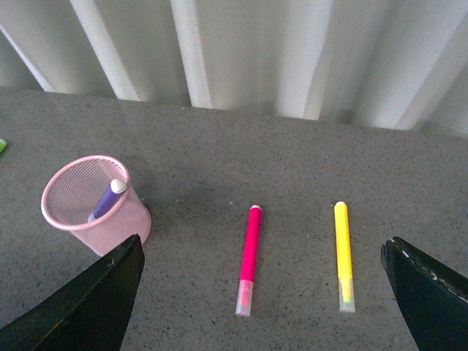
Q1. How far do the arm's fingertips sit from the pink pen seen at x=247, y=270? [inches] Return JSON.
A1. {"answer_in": 9.5}

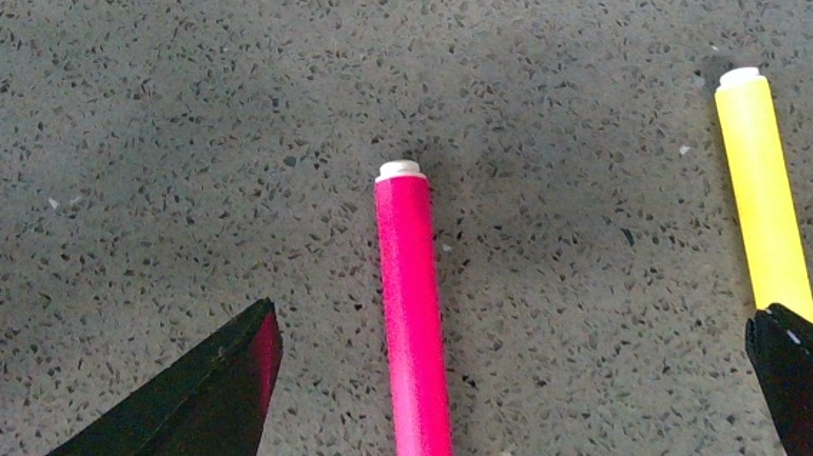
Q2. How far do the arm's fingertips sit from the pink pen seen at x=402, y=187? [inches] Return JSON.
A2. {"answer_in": 2.7}

